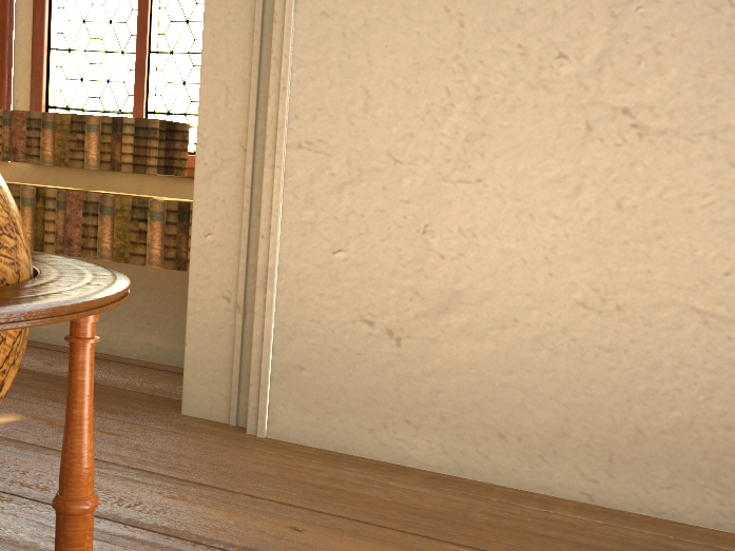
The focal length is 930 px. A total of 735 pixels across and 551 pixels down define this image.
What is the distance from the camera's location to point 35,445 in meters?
3.92

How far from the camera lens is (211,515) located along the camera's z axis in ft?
10.7

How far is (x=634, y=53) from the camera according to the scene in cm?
357

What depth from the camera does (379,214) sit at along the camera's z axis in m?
4.02

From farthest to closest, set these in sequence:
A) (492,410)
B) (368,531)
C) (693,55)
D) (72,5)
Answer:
1. (72,5)
2. (492,410)
3. (693,55)
4. (368,531)

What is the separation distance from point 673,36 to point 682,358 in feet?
3.98

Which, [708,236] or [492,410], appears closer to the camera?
[708,236]

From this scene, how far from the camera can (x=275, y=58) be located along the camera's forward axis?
4165mm

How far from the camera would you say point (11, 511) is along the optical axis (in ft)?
10.4

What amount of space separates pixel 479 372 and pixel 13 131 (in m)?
3.03

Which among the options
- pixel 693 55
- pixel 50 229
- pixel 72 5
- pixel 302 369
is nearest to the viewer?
pixel 693 55

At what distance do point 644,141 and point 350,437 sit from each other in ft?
5.79

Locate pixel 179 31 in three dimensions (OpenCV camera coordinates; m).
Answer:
(-1.09, -1.42, 5.50)

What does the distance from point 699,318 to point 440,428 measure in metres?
1.15

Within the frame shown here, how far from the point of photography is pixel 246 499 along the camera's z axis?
3461 millimetres

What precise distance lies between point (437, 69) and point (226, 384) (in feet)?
5.84

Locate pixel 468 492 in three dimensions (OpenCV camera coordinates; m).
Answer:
(0.41, 0.88, 3.75)

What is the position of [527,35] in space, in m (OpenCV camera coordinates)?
(0.63, -0.95, 3.72)

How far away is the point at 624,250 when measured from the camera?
362 cm

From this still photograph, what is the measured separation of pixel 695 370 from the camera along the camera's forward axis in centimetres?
355

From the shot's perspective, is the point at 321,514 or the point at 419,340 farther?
the point at 419,340

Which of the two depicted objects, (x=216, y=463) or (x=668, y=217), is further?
(x=216, y=463)

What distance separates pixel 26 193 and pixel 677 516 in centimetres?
375
